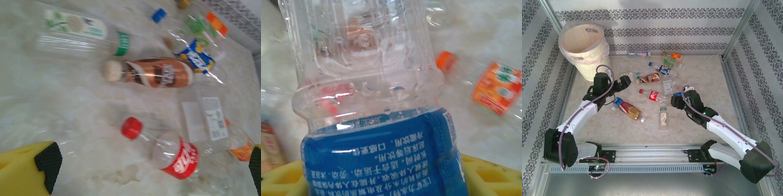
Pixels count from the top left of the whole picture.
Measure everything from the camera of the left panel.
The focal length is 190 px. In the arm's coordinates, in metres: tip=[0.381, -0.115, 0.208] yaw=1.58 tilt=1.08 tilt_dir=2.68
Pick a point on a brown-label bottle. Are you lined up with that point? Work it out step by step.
Brown-label bottle: at (156, 73)
Where the gripper would land if lowered straight down: (48, 164)
Offset right in the image ≈ 0.123 m
Offset up in the image ≈ 0.144 m
Image right, in the arm's axes = (cos(yaw), sin(yaw)) = (cos(1.58), sin(1.58)) = (-0.009, 1.000)
Image up, in the arm's axes = (-sin(yaw), cos(yaw)) = (-1.000, -0.009)
Move = offset right × image right + offset up × image up = 0.123 × (-0.009, 1.000) + 0.144 × (-1.000, -0.009) = (-0.145, 0.122) m
Goal = tip + move = (0.381, -0.115) + (-0.145, 0.122) = (0.236, 0.007) m
Distance to move = √((-0.145)² + 0.122²) = 0.189 m
Lined up (within 0.02 m)? 0.189 ≥ 0.02, so no
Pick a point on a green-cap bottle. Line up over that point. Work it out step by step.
Green-cap bottle: at (73, 31)
Where the gripper would land if lowered straight down: (48, 164)
Offset right in the image ≈ -0.020 m (as if seen from straight overhead; perspective puts the point's pixel right of the landing spot)
Offset up in the image ≈ 0.149 m
Image right, in the arm's axes = (cos(yaw), sin(yaw)) = (cos(1.58), sin(1.58)) = (-0.009, 1.000)
Image up, in the arm's axes = (-sin(yaw), cos(yaw)) = (-1.000, -0.009)
Move = offset right × image right + offset up × image up = -0.020 × (-0.009, 1.000) + 0.149 × (-1.000, -0.009) = (-0.149, -0.021) m
Goal = tip + move = (0.381, -0.115) + (-0.149, -0.021) = (0.232, -0.136) m
Distance to move = √((-0.149)² + (-0.021)²) = 0.150 m
Lined up before the move (within 0.02 m)? 0.150 ≥ 0.02, so no
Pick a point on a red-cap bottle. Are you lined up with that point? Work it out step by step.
Red-cap bottle: at (166, 151)
Where the gripper would land if lowered straight down: (48, 164)
Offset right in the image ≈ 0.149 m
Offset up in the image ≈ 0.023 m
Image right, in the arm's axes = (cos(yaw), sin(yaw)) = (cos(1.58), sin(1.58)) = (-0.009, 1.000)
Image up, in the arm's axes = (-sin(yaw), cos(yaw)) = (-1.000, -0.009)
Move = offset right × image right + offset up × image up = 0.149 × (-0.009, 1.000) + 0.023 × (-1.000, -0.009) = (-0.024, 0.149) m
Goal = tip + move = (0.381, -0.115) + (-0.024, 0.149) = (0.357, 0.034) m
Distance to move = √((-0.024)² + 0.149²) = 0.151 m
Lined up (within 0.02 m)? 0.151 ≥ 0.02, so no
